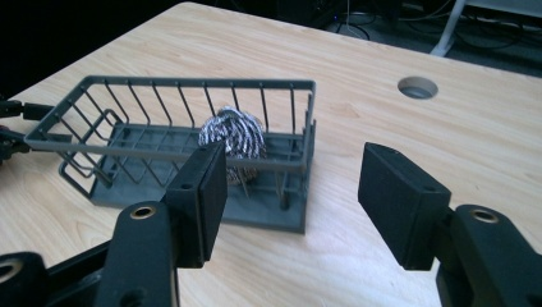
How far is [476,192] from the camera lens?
0.264 metres

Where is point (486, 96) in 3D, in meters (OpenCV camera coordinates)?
(0.270, -0.071, 0.345)

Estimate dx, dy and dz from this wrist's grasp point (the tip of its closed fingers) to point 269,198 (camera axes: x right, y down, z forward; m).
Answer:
(-0.010, 0.036, 0.147)

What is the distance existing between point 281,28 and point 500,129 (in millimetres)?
371

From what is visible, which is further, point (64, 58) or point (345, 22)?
point (345, 22)

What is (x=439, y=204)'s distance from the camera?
0.223ft

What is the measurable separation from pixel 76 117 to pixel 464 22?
2088mm

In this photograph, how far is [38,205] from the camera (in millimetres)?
310

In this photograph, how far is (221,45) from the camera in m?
0.495

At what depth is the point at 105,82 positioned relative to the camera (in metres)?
0.276

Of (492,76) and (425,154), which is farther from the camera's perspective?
(492,76)

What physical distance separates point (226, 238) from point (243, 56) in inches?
12.37

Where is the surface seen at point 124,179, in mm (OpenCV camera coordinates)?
(-154, 28, 291)

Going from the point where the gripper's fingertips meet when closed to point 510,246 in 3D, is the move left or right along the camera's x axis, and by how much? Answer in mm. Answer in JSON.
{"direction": "right", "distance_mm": 39}

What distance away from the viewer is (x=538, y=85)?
1.143ft

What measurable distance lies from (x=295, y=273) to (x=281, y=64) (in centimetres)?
31.4

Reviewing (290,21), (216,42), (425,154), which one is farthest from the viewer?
(290,21)

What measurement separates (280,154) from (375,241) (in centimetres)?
11.7

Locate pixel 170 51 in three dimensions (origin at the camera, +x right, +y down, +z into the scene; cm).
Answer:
(-18.0, -18.3, 49.9)

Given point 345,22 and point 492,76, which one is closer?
point 492,76

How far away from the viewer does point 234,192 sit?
0.267m

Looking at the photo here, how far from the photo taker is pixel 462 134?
309 mm

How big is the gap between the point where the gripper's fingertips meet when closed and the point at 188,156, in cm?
11.0

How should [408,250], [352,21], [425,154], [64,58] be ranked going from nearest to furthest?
[408,250] → [425,154] → [64,58] → [352,21]

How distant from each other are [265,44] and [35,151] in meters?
0.375

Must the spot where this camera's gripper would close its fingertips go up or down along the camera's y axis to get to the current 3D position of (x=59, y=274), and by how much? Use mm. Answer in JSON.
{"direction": "down", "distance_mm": 20}

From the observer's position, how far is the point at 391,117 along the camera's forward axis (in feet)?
1.113
